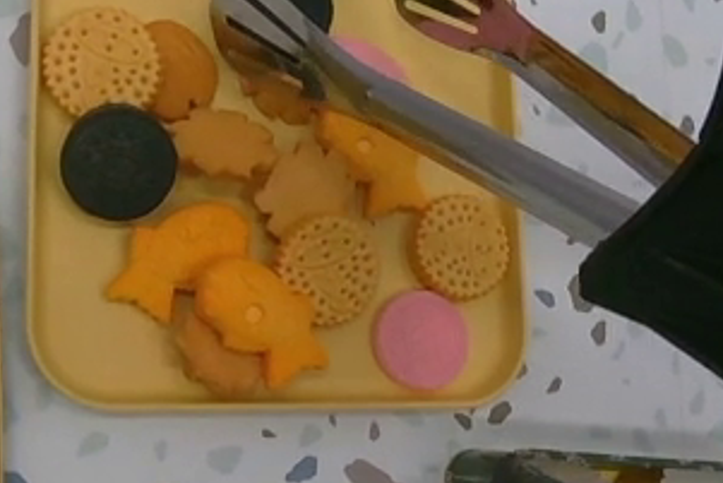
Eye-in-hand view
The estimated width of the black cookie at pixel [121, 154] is 4.5 centimeters.
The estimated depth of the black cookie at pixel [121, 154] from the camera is 36.9 centimeters.
